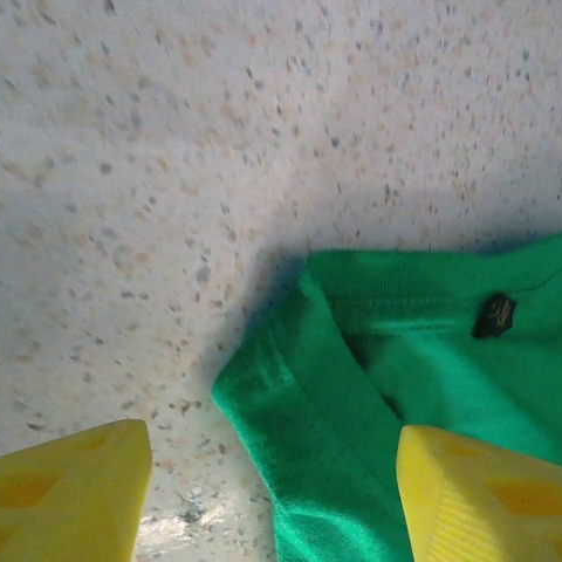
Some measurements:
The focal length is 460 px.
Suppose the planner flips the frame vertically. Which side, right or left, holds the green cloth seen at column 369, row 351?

right

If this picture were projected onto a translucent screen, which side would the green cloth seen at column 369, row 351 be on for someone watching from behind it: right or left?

left

